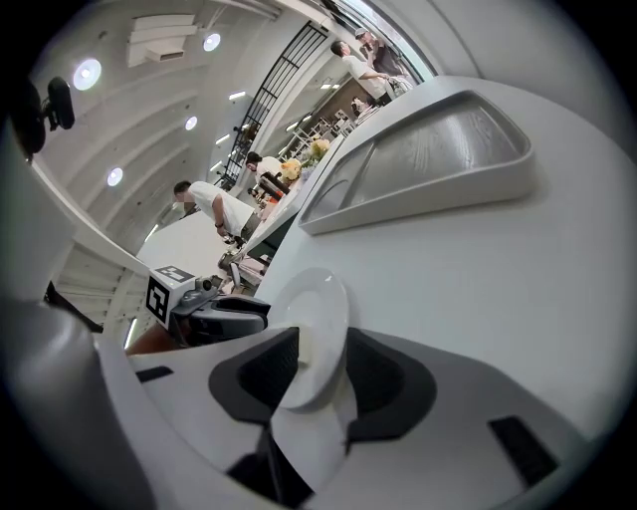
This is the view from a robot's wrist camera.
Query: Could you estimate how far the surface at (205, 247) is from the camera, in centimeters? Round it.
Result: 366 centimeters
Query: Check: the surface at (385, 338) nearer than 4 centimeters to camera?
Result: No
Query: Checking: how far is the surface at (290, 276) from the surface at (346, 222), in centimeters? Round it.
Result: 14 centimeters
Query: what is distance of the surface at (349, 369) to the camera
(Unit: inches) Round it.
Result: 4 inches
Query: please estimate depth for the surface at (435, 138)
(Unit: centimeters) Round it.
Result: 13 centimeters
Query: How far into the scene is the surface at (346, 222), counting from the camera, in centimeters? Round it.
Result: 18 centimeters
